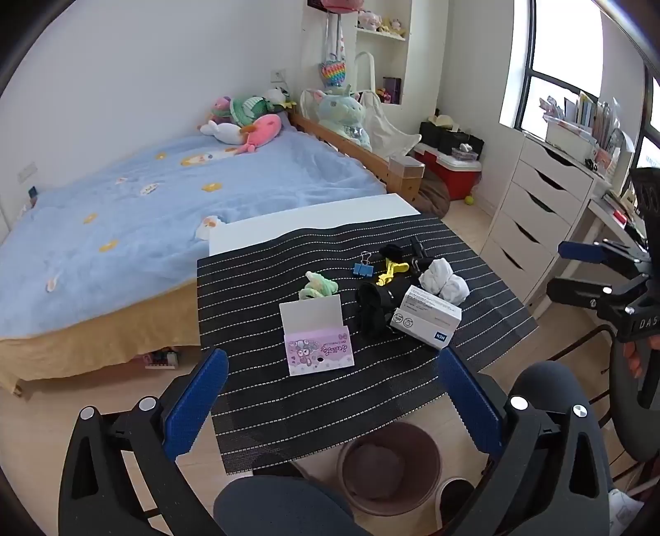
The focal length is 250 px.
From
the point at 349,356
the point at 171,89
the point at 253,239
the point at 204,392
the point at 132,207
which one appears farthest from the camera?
the point at 171,89

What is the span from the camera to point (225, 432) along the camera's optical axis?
0.191m

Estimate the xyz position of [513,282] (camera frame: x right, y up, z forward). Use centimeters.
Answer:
(81.0, -1.5, 93.6)

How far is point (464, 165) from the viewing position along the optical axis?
1.346 metres

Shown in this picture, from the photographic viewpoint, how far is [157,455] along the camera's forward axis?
0.138 feet

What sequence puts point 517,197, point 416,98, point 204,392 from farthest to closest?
point 416,98
point 517,197
point 204,392

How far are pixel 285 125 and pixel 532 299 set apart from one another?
4.920 ft

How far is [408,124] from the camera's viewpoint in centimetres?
144.7

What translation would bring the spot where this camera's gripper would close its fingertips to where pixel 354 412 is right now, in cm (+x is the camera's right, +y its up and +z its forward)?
(2.0, -8.8, 7.9)

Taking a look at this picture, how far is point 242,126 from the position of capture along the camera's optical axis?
1050mm

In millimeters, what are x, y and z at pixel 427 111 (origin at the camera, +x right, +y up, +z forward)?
(664, 1187, 1415)

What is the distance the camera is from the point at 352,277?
0.335m

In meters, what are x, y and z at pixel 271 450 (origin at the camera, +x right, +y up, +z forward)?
(-0.055, -0.152, 0.183)

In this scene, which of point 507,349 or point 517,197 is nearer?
point 507,349

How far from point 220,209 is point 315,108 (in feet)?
2.977

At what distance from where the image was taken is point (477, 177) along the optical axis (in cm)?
147.6

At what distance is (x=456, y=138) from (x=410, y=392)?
1.624 metres

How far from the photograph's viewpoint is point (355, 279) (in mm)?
334

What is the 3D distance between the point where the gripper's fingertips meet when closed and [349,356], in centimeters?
11.9

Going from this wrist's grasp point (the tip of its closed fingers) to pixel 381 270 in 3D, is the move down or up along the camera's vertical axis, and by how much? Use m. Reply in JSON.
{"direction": "up", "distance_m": 0.047}

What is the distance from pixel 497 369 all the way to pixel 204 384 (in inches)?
38.08

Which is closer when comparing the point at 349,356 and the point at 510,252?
the point at 349,356

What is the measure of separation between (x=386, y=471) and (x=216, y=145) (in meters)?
1.476

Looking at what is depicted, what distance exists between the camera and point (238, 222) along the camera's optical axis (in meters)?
0.429

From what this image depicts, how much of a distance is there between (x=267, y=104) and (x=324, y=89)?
32.1cm

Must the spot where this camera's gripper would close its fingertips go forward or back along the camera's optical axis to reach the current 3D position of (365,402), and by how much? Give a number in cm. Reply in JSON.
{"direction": "forward", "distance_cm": 8.7}

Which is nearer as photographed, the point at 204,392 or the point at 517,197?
the point at 204,392
